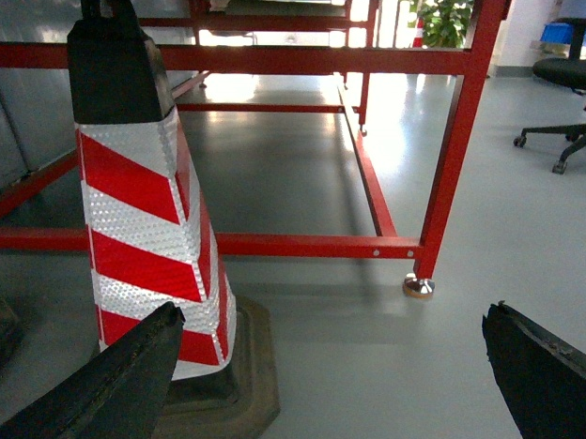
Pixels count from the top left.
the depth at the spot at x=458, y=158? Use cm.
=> Around 73.4 centimeters.
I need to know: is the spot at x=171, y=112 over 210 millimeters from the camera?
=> Yes
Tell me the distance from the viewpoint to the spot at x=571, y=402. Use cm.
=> The spot at x=571, y=402 sits about 7.2 centimeters away.
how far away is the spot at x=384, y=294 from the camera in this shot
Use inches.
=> It's about 37.0 inches away.
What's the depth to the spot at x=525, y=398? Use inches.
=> 3.3 inches.
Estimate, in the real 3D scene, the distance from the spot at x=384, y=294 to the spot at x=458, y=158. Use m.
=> Around 0.384 meters, point to point.
